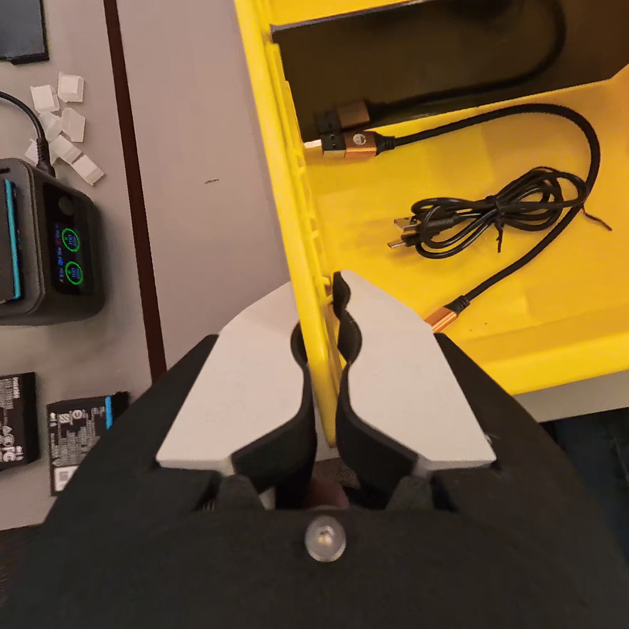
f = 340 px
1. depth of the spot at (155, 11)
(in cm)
About 20.1 centimetres.
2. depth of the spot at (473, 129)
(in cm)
About 18.0 centimetres.
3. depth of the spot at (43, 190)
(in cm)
About 16.9 centimetres.
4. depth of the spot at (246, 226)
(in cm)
About 19.5 centimetres.
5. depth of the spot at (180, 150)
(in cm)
About 19.8 centimetres.
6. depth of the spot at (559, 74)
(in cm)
About 16.3 centimetres.
